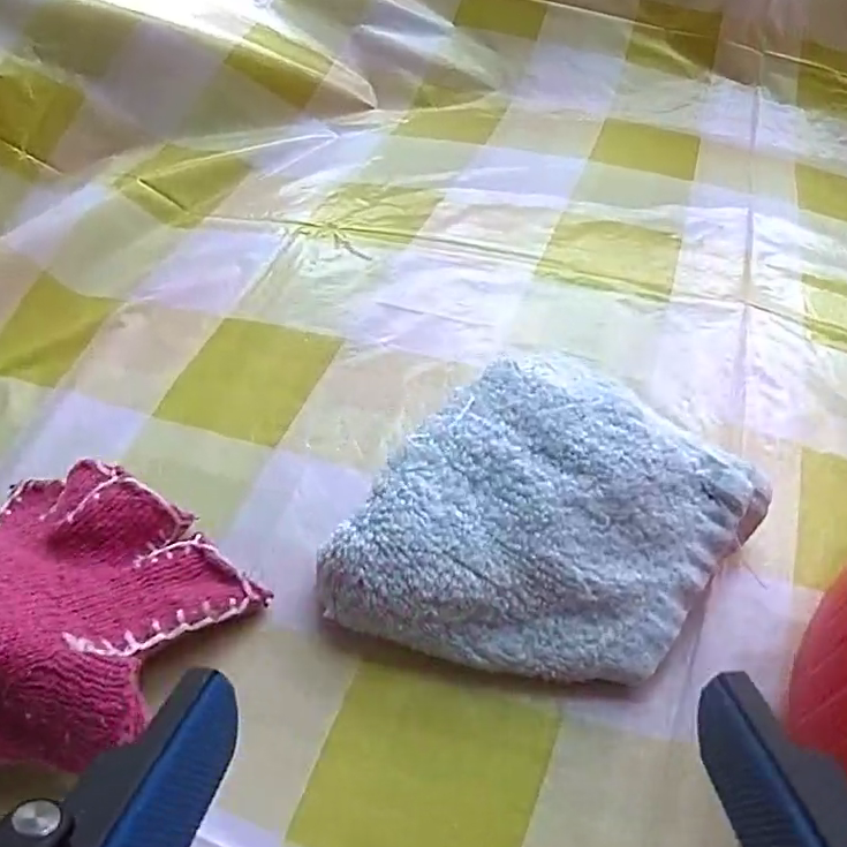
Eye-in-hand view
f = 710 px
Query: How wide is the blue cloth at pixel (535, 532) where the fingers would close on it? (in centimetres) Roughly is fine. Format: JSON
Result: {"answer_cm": 9}
